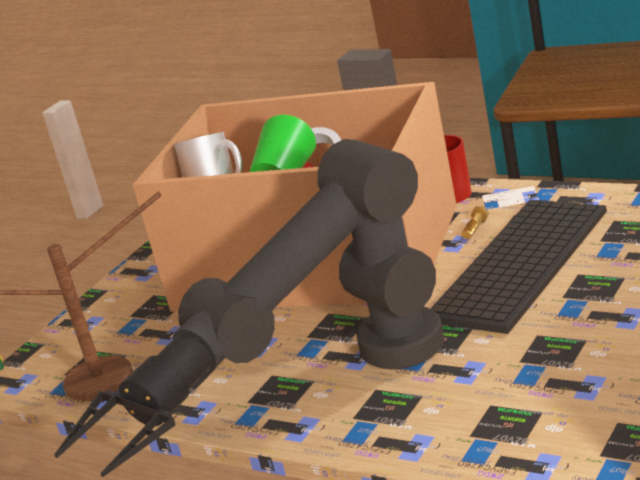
[request] will need to grip the cup near (283, 144), how wide is it
I need it in metres. No need to be exact. Digits only.
[reply] 0.1
[request] What is the depth value of the keyboard in metres? No need to be exact. Digits only.
[reply] 1.9
[request] Depth to the cup near (283, 144), please. I need it in metres. No need to be exact. Digits only.
[reply] 1.9
